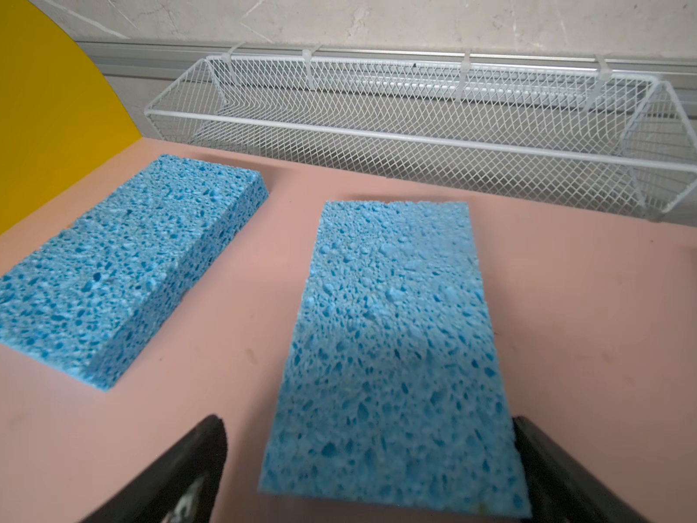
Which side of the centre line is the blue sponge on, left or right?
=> Left.
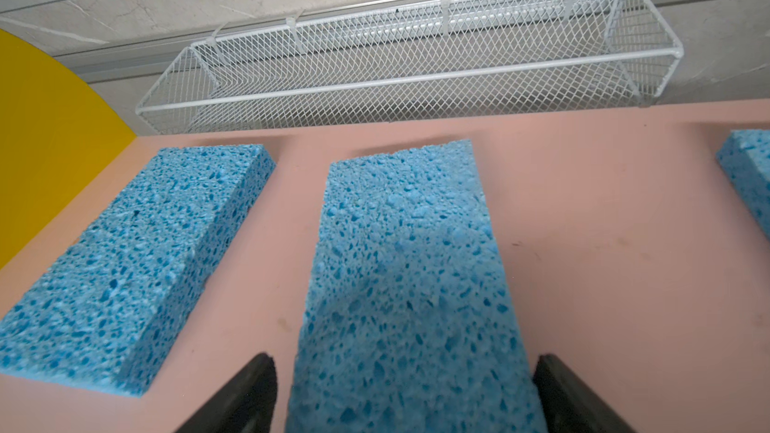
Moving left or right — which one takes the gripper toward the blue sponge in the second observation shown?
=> Left.
